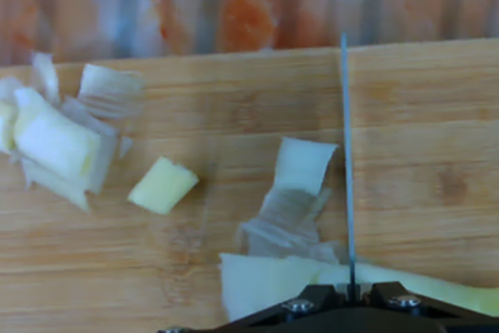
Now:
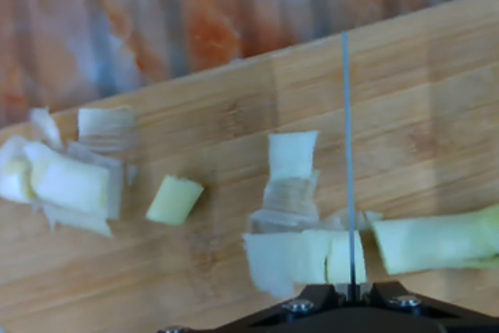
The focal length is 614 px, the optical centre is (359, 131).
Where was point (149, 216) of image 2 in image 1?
[132, 197]
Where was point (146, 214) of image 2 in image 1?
[129, 195]
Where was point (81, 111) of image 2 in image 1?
[87, 66]
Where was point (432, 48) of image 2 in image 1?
[485, 83]
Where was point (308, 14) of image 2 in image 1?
[356, 17]
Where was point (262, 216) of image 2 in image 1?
[255, 227]
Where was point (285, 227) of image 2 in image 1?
[275, 246]
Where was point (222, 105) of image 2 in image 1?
[240, 95]
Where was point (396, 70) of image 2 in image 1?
[439, 98]
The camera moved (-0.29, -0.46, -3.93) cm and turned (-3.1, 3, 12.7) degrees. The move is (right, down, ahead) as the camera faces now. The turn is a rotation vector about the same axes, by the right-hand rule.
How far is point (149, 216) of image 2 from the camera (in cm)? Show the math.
Match in image 1: (132, 197)
Lens distortion: small
With the camera's turn undone = (132, 197) rotated by (3.1, -3, -12.7) degrees = (113, 217)
Parallax in x = 113 - 149 = -36 px
Pixels from centre = 113 - 359 = -246 px
Depth = (focal length * move right - pixels from centre * move ahead) / parallax = (614 * (-0.29) - (-246) * (-3.93)) / (-36) = (-178.06 - 966.78) / (-36) = -1144.84 / (-36) = 31.8 cm
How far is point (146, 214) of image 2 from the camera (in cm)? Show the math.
Match in image 1: (129, 195)
Lens distortion: small
With the camera's turn undone = (129, 195) rotated by (3.1, -3, -12.7) degrees = (110, 216)
Parallax in x = 110 - 146 = -36 px
Pixels from centre = 110 - 359 = -249 px
Depth = (focal length * move right - pixels from centre * move ahead) / parallax = (614 * (-0.29) - (-249) * (-3.93)) / (-36) = (-178.06 - 978.57) / (-36) = -1156.63 / (-36) = 32.1 cm
